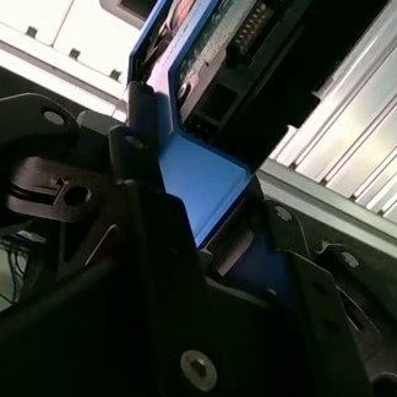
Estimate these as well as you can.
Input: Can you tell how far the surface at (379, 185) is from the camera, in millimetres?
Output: 516
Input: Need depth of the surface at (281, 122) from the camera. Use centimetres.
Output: 13.2
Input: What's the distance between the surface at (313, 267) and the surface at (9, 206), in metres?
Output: 0.067
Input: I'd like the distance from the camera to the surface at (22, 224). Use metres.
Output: 0.107
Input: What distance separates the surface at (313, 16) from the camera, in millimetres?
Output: 119
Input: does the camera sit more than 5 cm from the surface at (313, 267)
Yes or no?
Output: yes
